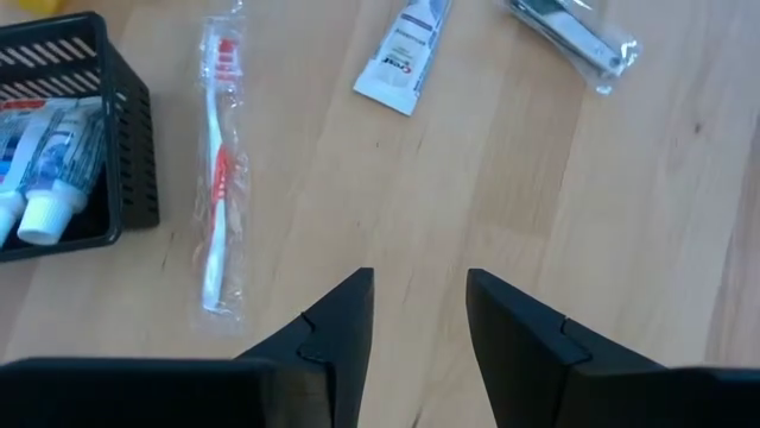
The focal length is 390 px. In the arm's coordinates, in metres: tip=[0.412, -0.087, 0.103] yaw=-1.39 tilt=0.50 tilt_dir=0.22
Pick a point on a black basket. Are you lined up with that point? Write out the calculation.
Black basket: at (71, 131)
Where the gripper would land: (407, 281)
Gap right in the picture ~ -0.176 m
Gap up in the picture ~ 0.079 m
Picture right, in the arm's axes = (cos(yaw), sin(yaw)) = (cos(-1.39), sin(-1.39)) = (0.180, -0.984)
Picture up, in the arm's axes = (-sin(yaw), cos(yaw)) = (0.984, 0.180)
Move = gap right * picture right + gap up * picture up = -0.176 * (0.180, -0.984) + 0.079 * (0.984, 0.180) = (0.046, 0.187) m
Goal = tip + move = (0.412, -0.087) + (0.046, 0.187) = (0.458, 0.100) m
Distance to move = sqrt(0.046**2 + 0.187**2) = 0.193 m
Lined up (within 0.02 m)? 0.193 >= 0.02, so no
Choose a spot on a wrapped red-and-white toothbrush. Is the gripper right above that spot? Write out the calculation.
Wrapped red-and-white toothbrush: at (220, 178)
Where the gripper would land: (407, 281)
Gap right in the picture ~ -0.107 m
Gap up in the picture ~ 0.058 m
Picture right, in the arm's axes = (cos(yaw), sin(yaw)) = (cos(-1.39), sin(-1.39)) = (0.180, -0.984)
Picture up, in the arm's axes = (-sin(yaw), cos(yaw)) = (0.984, 0.180)
Move = gap right * picture right + gap up * picture up = -0.107 * (0.180, -0.984) + 0.058 * (0.984, 0.180) = (0.038, 0.116) m
Goal = tip + move = (0.412, -0.087) + (0.038, 0.116) = (0.450, 0.029) m
Distance to move = sqrt(0.038**2 + 0.116**2) = 0.122 m
Lined up (within 0.02 m)? 0.122 >= 0.02, so no
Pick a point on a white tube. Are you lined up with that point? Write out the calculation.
White tube: at (404, 54)
Where the gripper would land: (407, 281)
Gap right in the picture ~ -0.001 m
Gap up in the picture ~ 0.127 m
Picture right, in the arm's axes = (cos(yaw), sin(yaw)) = (cos(-1.39), sin(-1.39)) = (0.180, -0.984)
Picture up, in the arm's axes = (-sin(yaw), cos(yaw)) = (0.984, 0.180)
Move = gap right * picture right + gap up * picture up = -0.001 * (0.180, -0.984) + 0.127 * (0.984, 0.180) = (0.125, 0.024) m
Goal = tip + move = (0.412, -0.087) + (0.125, 0.024) = (0.537, -0.063) m
Distance to move = sqrt(0.125**2 + 0.024**2) = 0.127 m
Lined up (within 0.02 m)? 0.127 >= 0.02, so no
